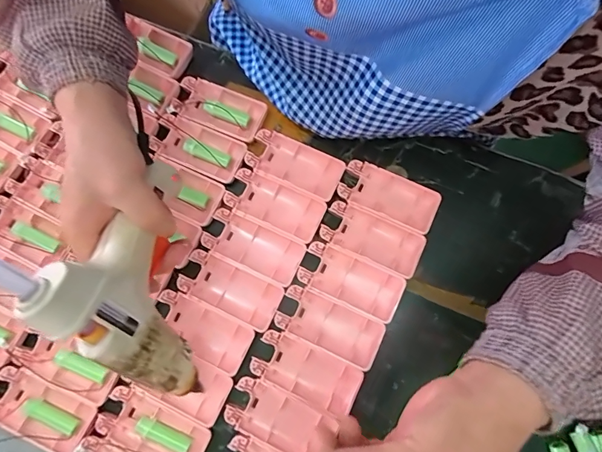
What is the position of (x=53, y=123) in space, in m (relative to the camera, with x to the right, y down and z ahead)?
(-0.250, -0.104, 0.387)

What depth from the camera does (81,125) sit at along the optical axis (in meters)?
0.254

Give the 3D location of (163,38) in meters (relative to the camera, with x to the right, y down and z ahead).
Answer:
(-0.150, -0.204, 0.417)

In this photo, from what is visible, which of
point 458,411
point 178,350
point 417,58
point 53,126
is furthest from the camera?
point 53,126

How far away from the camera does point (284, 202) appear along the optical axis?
37.6cm

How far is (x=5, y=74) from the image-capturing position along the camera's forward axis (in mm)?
399

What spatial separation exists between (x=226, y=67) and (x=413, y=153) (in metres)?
0.221

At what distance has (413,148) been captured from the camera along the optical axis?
394mm

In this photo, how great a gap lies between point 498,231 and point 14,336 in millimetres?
469

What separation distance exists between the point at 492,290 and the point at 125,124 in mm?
346

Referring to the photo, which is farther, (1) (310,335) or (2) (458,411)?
(1) (310,335)

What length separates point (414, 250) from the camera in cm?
36.4

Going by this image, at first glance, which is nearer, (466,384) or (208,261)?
(466,384)

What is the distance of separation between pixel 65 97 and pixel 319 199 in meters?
0.218

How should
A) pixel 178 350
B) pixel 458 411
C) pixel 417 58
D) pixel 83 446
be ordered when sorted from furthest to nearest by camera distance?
pixel 83 446 > pixel 178 350 > pixel 417 58 > pixel 458 411

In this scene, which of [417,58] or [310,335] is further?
[310,335]

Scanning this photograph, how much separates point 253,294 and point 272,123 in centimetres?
17.6

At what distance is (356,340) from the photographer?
35.3 cm

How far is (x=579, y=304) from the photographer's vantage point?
0.223m

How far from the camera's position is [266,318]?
1.144 ft

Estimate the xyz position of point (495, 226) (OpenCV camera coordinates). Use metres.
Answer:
(0.192, 0.000, 0.378)

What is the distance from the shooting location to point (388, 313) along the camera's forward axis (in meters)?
0.354

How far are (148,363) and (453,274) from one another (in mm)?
279
